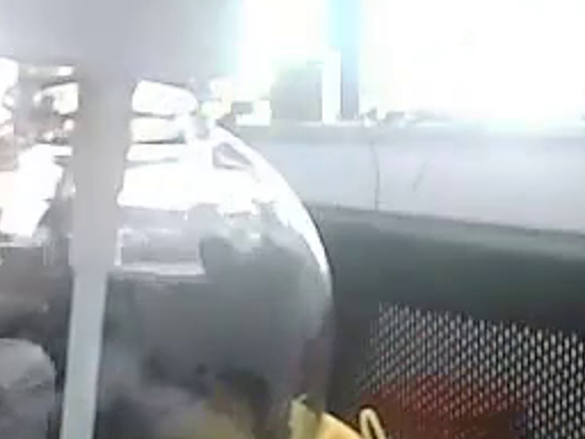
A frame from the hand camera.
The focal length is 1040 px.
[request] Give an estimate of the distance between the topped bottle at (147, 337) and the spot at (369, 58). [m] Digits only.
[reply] 2.69
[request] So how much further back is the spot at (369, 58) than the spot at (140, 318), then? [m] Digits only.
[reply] 2.65
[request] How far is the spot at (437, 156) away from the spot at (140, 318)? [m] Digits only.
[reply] 2.57
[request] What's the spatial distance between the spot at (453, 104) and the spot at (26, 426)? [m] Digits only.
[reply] 2.57
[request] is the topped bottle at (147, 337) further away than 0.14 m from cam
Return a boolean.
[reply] False
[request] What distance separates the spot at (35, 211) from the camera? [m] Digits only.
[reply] 0.09
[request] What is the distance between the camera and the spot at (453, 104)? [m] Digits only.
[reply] 2.61
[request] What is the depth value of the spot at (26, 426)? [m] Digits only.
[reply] 0.09
